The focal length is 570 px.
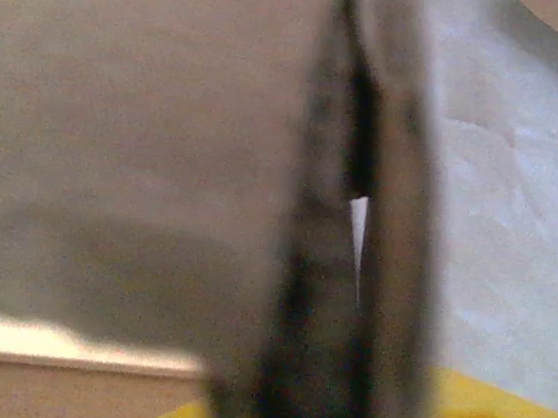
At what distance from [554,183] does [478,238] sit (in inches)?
1.67

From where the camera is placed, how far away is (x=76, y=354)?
0.191 metres

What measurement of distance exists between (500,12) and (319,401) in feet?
0.725

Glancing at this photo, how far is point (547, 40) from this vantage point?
237mm

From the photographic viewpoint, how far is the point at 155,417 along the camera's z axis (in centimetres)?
19.6

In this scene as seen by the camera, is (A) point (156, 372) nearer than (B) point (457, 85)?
Yes

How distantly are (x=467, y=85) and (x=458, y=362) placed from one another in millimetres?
113

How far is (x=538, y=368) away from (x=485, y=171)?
0.079m

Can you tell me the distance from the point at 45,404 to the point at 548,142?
21.2cm

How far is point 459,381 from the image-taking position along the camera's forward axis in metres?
0.077

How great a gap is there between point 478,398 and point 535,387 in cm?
15.8

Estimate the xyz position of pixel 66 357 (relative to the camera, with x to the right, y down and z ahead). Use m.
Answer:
(-0.067, 0.047, 0.191)

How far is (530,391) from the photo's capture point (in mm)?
206

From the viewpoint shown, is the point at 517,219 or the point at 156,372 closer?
the point at 156,372

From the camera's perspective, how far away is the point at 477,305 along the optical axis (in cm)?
21.2

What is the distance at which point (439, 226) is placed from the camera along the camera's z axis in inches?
8.57

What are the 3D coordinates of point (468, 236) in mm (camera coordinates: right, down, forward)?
(75, 11, 217)

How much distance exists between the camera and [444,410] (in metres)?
0.071

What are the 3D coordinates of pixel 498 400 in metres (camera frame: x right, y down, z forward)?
(0.028, 0.025, 0.071)

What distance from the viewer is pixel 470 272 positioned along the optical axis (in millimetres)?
214
